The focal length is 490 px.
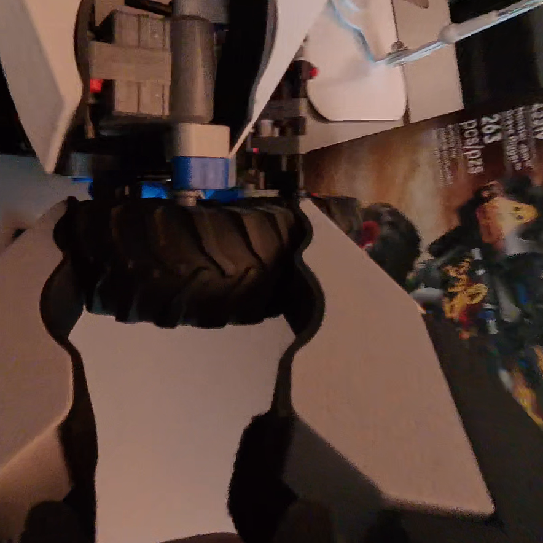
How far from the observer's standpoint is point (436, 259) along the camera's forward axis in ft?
0.93

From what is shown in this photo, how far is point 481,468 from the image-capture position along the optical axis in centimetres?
7.3

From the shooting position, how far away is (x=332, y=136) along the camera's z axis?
373 mm

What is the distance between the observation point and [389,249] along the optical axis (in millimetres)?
296

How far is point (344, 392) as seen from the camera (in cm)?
8.0

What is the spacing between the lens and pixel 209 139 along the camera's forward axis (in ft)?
0.39
